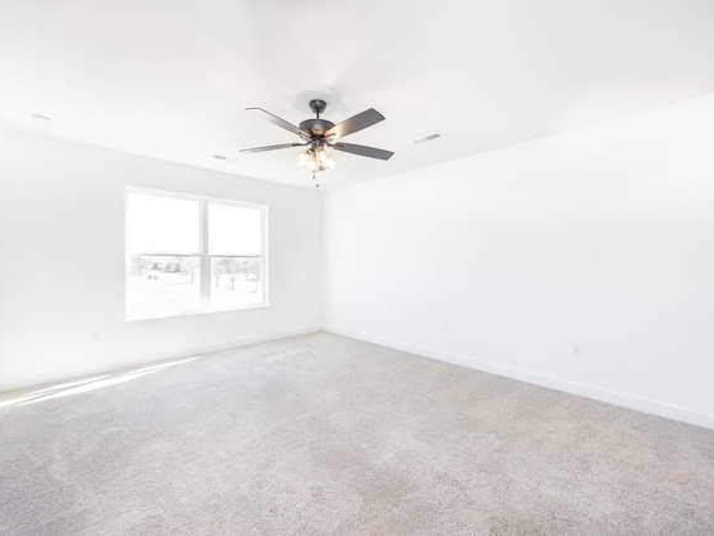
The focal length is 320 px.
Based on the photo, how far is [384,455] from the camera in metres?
2.19

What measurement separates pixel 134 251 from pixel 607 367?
5399 millimetres

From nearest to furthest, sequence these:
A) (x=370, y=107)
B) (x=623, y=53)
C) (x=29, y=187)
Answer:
(x=623, y=53) → (x=370, y=107) → (x=29, y=187)

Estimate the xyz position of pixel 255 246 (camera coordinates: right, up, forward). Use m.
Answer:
(-1.68, 0.35, 5.24)

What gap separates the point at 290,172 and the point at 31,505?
407 cm

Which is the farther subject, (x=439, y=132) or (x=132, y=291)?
(x=132, y=291)

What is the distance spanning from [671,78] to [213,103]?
3.44m

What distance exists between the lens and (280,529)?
1.56m

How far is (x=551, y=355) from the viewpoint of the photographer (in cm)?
345

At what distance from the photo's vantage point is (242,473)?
1961 mm

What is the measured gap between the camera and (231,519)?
161 centimetres

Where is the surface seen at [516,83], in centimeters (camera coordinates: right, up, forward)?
(117, 136, 241)

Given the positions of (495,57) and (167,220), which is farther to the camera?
(167,220)

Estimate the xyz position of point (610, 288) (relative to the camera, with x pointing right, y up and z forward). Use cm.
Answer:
(238, -19, 311)

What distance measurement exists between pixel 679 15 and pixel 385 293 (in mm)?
3906

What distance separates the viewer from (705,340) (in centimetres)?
268

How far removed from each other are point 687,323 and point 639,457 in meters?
1.28

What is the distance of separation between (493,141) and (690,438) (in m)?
3.03

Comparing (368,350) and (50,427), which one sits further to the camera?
(368,350)

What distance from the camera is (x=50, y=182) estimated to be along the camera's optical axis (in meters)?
3.35

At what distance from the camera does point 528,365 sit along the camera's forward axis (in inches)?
142

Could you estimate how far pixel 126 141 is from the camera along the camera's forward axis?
343 cm

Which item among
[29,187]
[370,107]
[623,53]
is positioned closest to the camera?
[623,53]
